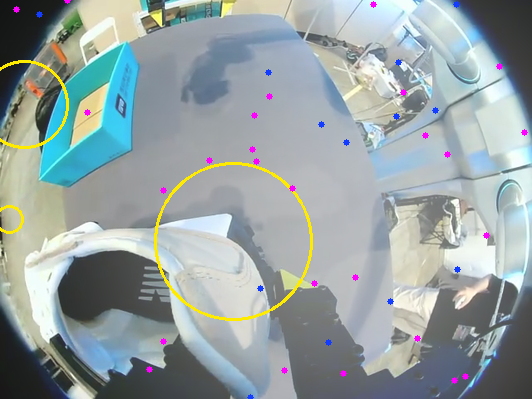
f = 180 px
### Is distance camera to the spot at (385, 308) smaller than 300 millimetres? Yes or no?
No.

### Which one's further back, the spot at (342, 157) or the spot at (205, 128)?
The spot at (342, 157).

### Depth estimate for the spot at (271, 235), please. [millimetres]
384 millimetres.

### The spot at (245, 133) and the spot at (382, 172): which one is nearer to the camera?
The spot at (245, 133).

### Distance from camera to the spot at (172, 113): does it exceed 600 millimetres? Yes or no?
No.

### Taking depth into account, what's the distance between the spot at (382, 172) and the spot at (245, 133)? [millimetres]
691 millimetres.

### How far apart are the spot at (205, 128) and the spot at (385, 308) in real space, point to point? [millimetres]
799 millimetres.

